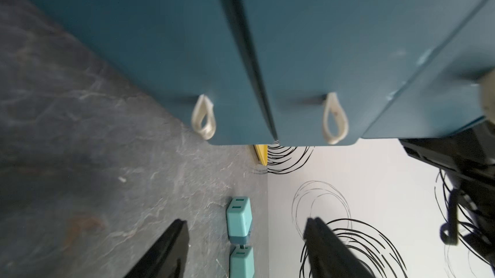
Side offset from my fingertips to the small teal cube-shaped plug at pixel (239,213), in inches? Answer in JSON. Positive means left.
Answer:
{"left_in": 0.3}
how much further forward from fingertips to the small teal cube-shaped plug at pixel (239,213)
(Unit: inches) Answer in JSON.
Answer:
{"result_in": 4.3}
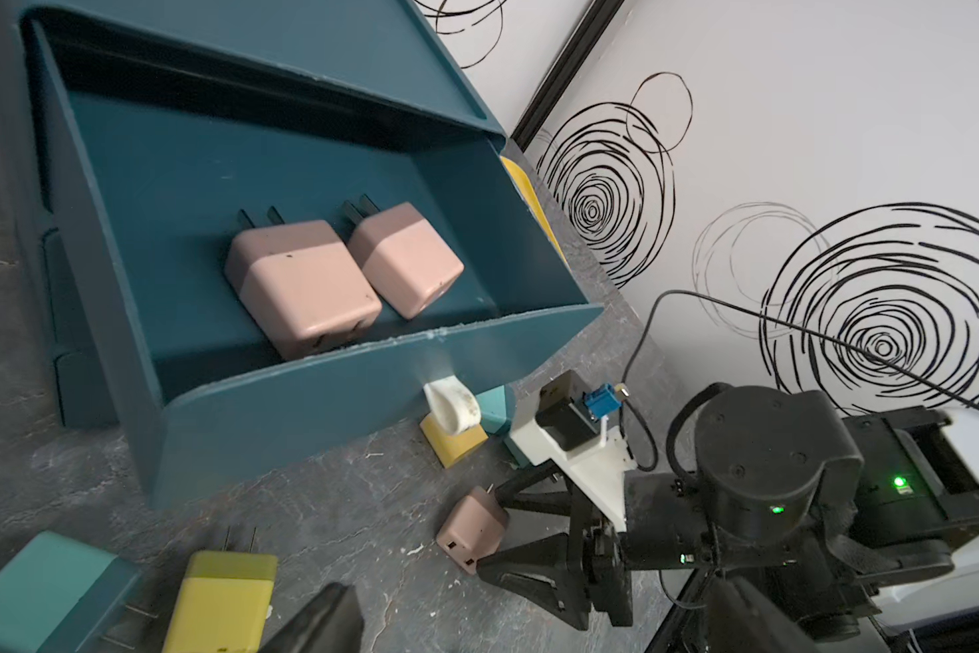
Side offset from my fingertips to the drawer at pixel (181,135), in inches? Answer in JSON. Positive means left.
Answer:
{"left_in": 6.2}
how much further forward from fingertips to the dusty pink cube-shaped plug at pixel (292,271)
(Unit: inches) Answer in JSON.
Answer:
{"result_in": 4.1}
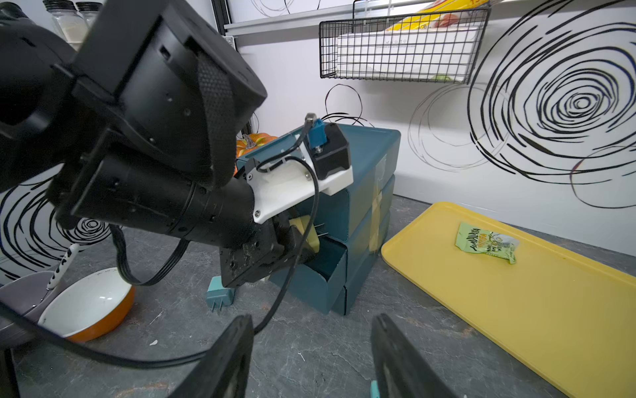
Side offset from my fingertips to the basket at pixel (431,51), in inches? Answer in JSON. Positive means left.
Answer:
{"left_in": -7.1}
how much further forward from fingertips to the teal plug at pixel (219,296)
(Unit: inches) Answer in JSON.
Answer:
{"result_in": 8.0}
